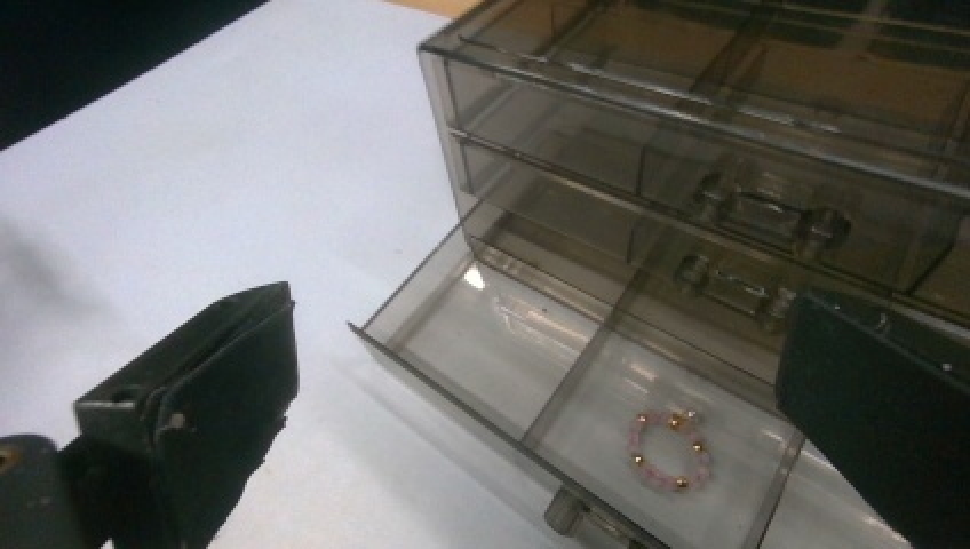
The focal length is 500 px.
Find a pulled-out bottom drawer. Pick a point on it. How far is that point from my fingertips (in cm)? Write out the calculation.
Where the fingertips would meet: pixel (523, 303), depth ≈ 11.2 cm
Pulled-out bottom drawer: pixel (584, 385), depth ≈ 19.3 cm
Forward = object depth - fingertip depth = 19.3 - 11.2 = 8.1 cm
Right of the fingertips ≈ 3.0 cm
Down from the fingertips ≈ 3.7 cm
Distance = √(forward² + right² + down²) = √(8.1² + 3.0² + 3.7²) = 9.4 cm
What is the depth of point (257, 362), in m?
0.074
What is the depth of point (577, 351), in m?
0.202
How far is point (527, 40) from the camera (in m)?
0.190
